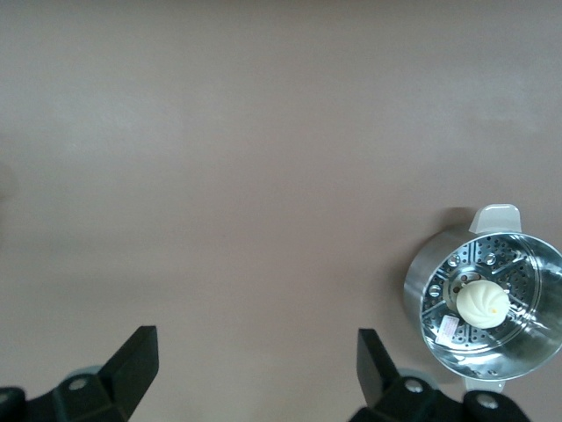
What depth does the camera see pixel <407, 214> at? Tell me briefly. 0.565 m.
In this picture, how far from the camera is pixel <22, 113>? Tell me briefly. Somewhere near 0.538 m.
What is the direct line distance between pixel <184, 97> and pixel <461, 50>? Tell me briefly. About 0.437 m.
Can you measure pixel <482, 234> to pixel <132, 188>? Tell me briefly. ~0.553 m
